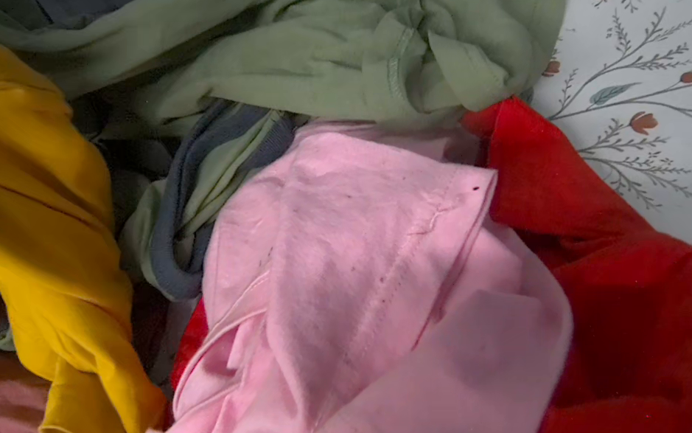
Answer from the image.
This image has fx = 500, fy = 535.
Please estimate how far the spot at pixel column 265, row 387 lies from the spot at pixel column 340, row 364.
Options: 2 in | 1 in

1 in

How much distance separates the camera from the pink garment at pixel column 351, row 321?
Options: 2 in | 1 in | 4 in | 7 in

7 in

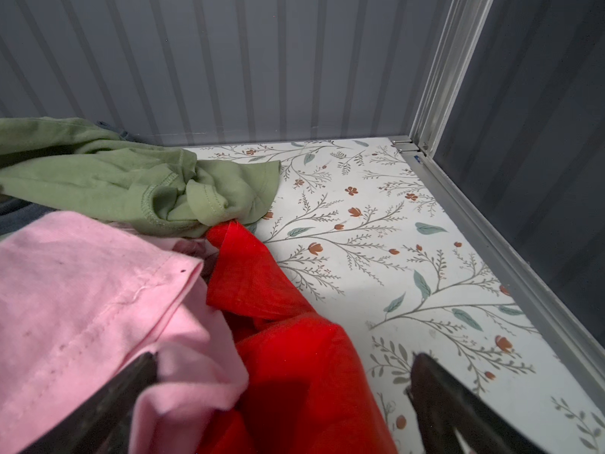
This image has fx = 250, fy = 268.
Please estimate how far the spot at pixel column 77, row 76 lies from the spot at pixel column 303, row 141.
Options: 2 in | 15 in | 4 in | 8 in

15 in

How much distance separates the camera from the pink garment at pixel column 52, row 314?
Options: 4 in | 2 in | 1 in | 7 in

4 in

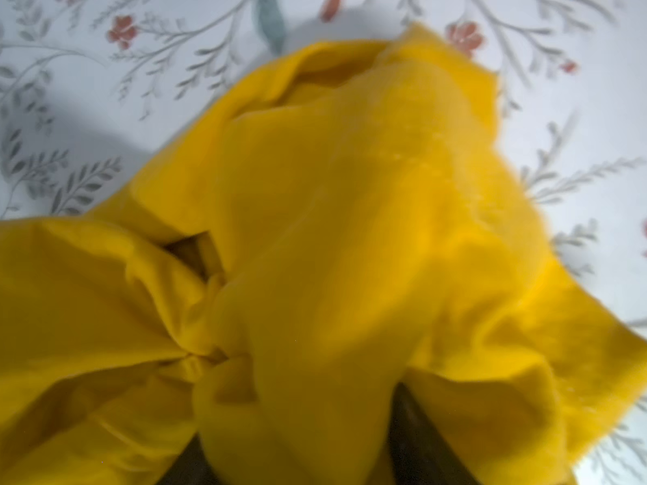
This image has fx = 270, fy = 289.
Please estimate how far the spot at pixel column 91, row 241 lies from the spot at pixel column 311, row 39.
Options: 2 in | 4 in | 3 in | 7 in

4 in

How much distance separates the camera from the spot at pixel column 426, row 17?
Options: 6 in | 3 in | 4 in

4 in

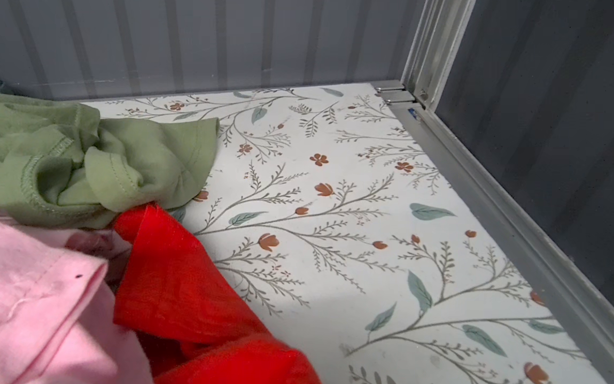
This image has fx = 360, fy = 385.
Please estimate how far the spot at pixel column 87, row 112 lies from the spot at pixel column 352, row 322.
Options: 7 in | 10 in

10 in

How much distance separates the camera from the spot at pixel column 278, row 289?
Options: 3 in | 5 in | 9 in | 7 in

9 in

